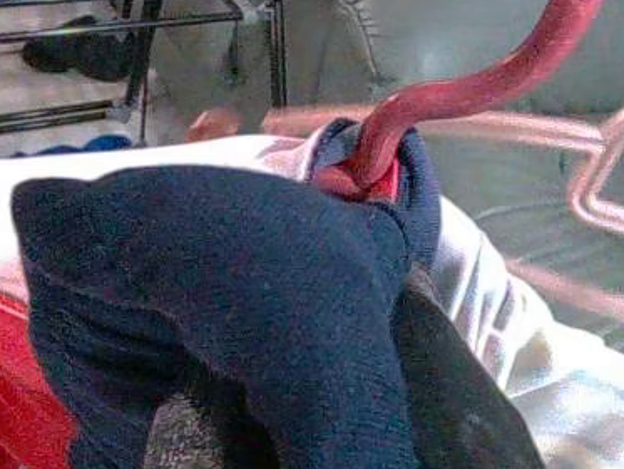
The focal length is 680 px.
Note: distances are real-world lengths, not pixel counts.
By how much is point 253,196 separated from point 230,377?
0.056 ft

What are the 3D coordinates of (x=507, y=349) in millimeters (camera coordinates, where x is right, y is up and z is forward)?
(34, -20, 120)

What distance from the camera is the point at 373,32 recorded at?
25.46 inches

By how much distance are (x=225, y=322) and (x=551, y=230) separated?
616mm

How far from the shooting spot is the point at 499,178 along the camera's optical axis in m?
0.659

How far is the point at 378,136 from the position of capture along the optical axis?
0.287 ft

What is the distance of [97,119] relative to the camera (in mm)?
1144

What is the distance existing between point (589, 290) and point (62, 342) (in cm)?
57.0

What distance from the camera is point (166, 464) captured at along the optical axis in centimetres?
6.1

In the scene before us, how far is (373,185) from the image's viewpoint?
3.57 inches

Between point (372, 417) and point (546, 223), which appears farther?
point (546, 223)

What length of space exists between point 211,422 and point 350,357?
1.5 centimetres

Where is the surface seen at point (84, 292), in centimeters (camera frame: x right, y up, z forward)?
(-2.6, -0.6, 7.4)

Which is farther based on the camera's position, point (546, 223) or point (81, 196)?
point (546, 223)

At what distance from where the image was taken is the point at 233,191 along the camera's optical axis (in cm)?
6.4

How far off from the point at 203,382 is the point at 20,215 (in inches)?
1.24

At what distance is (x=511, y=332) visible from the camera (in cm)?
12.0

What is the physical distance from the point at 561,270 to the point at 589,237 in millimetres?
70

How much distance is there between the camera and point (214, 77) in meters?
0.873

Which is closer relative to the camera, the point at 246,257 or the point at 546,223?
the point at 246,257

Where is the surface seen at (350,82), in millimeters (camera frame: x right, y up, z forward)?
(37, 149, 665)
